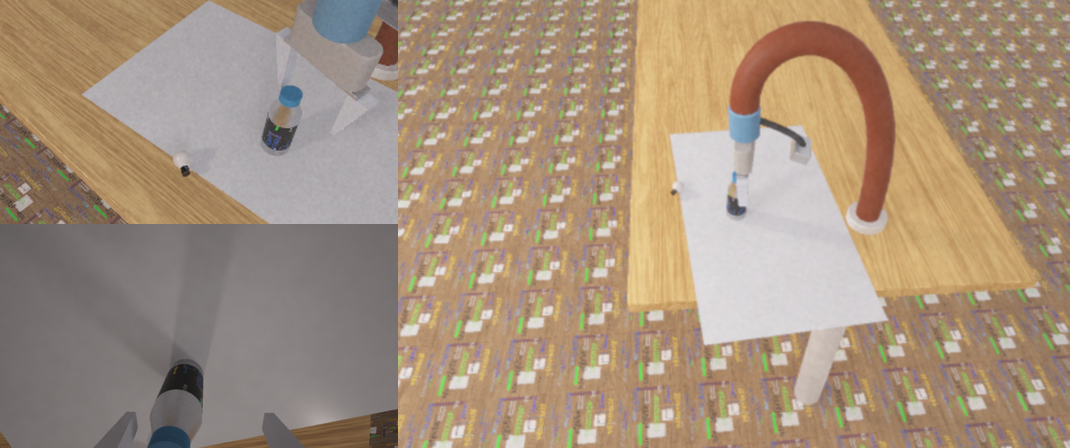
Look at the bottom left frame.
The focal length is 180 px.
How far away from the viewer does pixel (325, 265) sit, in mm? 189 millimetres.
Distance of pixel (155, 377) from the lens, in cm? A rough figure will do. 23 centimetres.
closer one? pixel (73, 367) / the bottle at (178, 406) The bottle at (178, 406).
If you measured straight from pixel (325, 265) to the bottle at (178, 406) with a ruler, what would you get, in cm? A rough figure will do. 21 centimetres.
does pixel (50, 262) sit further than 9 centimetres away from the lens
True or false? True.
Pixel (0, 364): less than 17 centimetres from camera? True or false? False.
